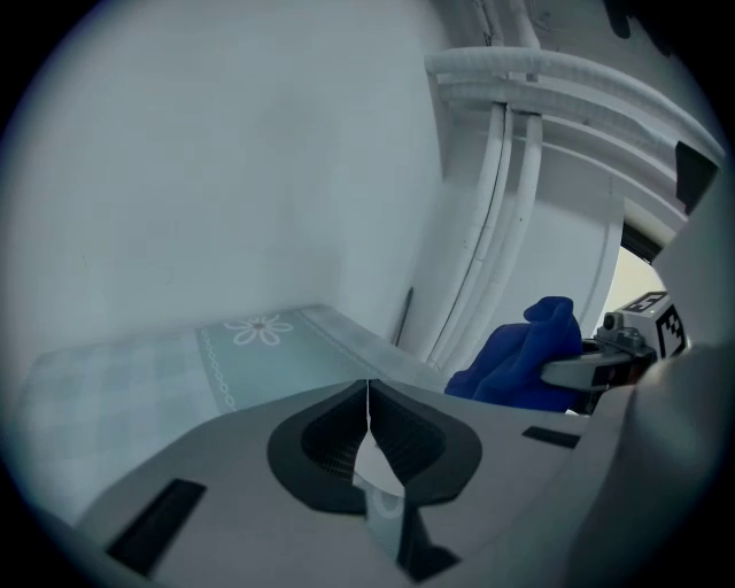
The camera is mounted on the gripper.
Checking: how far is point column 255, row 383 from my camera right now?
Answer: Roughly 23.9 centimeters.
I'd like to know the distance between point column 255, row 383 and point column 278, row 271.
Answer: Roughly 28.6 centimeters.
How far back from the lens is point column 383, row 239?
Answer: Roughly 72.6 centimeters.
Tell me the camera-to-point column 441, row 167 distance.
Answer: Roughly 88.4 centimeters.
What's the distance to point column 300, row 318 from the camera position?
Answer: Roughly 46.8 centimeters.
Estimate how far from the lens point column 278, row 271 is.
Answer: Roughly 42.9 centimeters.
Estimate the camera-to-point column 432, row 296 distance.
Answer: Roughly 108.9 centimeters.
